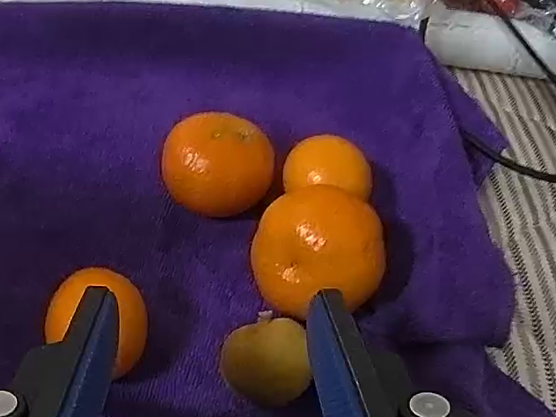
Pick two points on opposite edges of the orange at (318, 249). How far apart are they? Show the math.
Actual span ~ 4.1 cm
Edge pixels: (252, 264), (382, 236)
Span in pixels = sqrt((382 - 252)**2 + (264 - 236)**2) = 133 px
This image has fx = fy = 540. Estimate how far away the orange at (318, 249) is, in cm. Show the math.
Depth = focal length * actual span / span in pixels = 540 * 4.1 / 133 = 16.6 cm
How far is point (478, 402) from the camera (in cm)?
12.1
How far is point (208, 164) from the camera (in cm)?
19.6
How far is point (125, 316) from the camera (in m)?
0.156
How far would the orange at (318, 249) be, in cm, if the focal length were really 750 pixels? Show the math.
Depth = focal length * actual span / span in pixels = 750 * 4.1 / 133 = 23.1 cm
